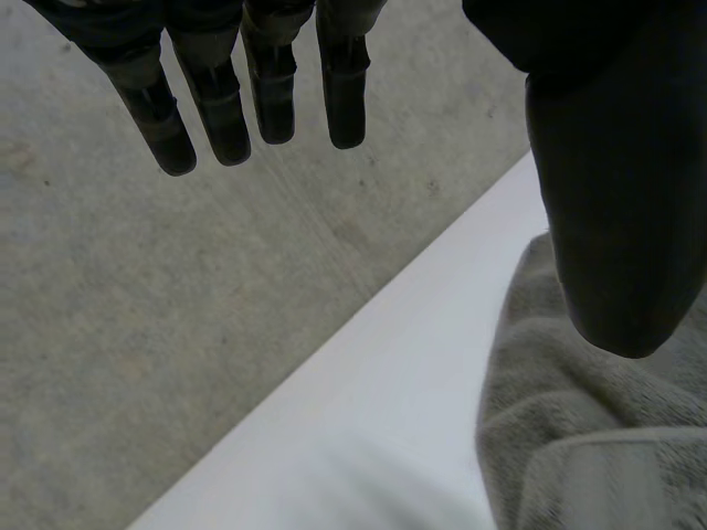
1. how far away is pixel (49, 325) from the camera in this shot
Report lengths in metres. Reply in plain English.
Close to 0.487 meters.
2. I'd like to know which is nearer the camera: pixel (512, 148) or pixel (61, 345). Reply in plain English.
It's pixel (61, 345).
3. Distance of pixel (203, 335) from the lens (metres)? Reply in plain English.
About 0.564 meters.
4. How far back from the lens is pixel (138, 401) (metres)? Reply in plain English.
Roughly 0.527 meters from the viewpoint.
